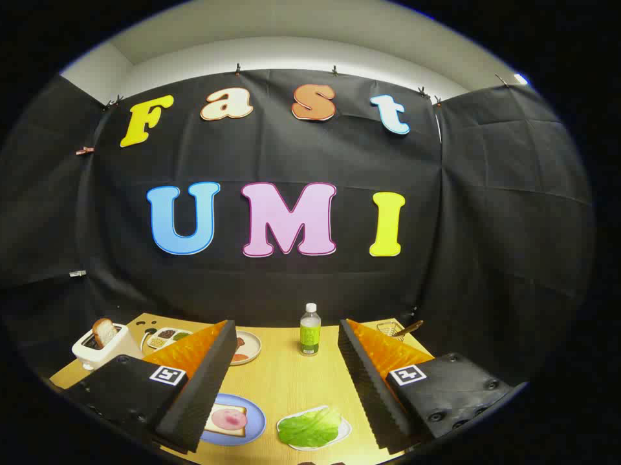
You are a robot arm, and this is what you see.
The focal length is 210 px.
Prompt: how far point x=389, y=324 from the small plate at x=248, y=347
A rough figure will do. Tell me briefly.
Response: ~52 cm

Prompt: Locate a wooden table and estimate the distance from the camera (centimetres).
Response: x=283, y=381, 44 cm

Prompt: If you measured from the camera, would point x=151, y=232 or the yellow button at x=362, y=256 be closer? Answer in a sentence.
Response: I'd need a view that shows the yellow button, and this one doesn't.

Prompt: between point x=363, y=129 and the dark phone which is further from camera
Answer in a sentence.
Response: I can't tell, because I don't see any dark phone.

